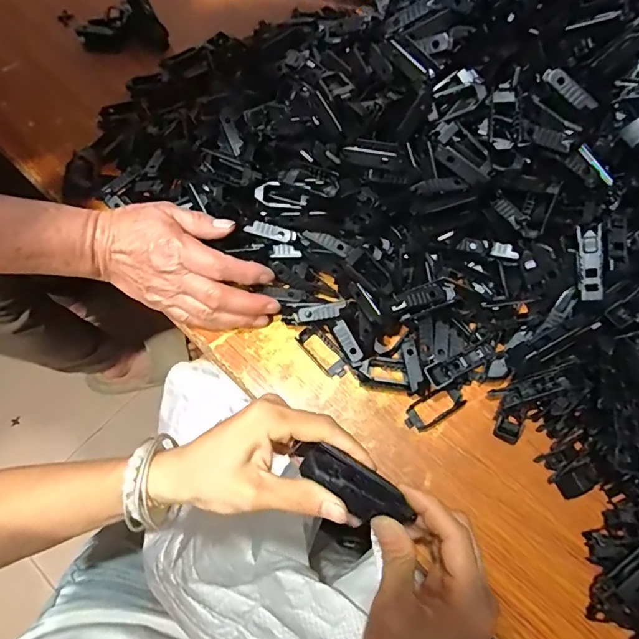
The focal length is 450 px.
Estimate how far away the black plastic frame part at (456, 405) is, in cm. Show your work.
Endpoints: (405, 425), (461, 391)
Actual span ~ 5.4 cm
Span in the image = sqrt((461 - 405)**2 + (425 - 391)**2) = 66 px
Depth = focal length * actual span / span in the image = 450 * 5.4 / 66 = 36.8 cm
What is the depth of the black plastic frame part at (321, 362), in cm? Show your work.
Endpoints: (302, 330), (343, 376)
Actual span ~ 5.3 cm
Span in the image = sqrt((343 - 302)**2 + (376 - 330)**2) = 62 px
Depth = focal length * actual span / span in the image = 450 * 5.3 / 62 = 38.5 cm
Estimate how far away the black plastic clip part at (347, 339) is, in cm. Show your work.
Endpoints: (336, 322), (359, 362)
Actual span ~ 3.9 cm
Span in the image = sqrt((359 - 336)**2 + (362 - 322)**2) = 46 px
Depth = focal length * actual span / span in the image = 450 * 3.9 / 46 = 38.2 cm
